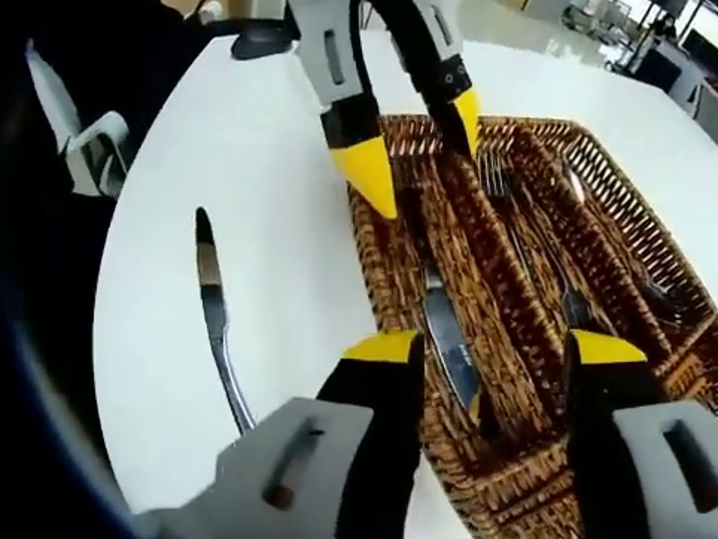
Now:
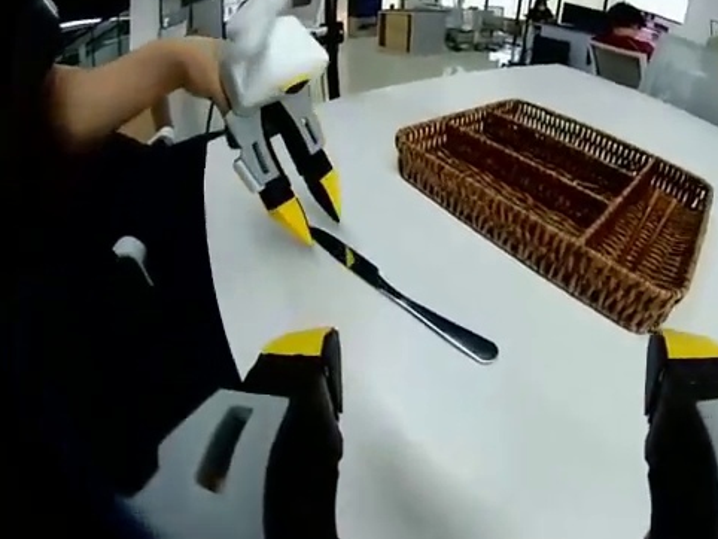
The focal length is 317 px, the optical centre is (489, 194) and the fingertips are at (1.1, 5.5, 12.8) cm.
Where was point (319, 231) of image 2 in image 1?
[201, 210]
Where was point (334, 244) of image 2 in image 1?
[202, 238]
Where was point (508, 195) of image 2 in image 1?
[465, 292]
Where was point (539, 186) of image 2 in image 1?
[514, 310]
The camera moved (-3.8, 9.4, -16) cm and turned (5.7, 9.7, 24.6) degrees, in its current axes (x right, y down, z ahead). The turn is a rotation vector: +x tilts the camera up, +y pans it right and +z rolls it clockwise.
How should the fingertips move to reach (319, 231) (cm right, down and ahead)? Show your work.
Match in image 1: (201, 210)
Lens distortion: too large to triangulate
Depth ≈ 28.7 cm
Right of the camera ≈ -17.3 cm
Down from the camera ≈ 3.8 cm
Offset = (right, down, depth) - fingertips = (-17.3, 3.8, 28.7) - (1.1, 5.5, 12.8) = (-18.4, -1.7, 15.9) cm
Between the fingers? no
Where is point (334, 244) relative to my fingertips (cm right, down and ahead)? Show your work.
Match in image 1: (202, 238)
Lens distortion: too large to triangulate
Depth ≈ 27.4 cm
Right of the camera ≈ -14.9 cm
Down from the camera ≈ 4.8 cm
Offset = (right, down, depth) - fingertips = (-14.9, 4.8, 27.4) - (1.1, 5.5, 12.8) = (-16.0, -0.7, 14.6) cm
Between the fingers? no
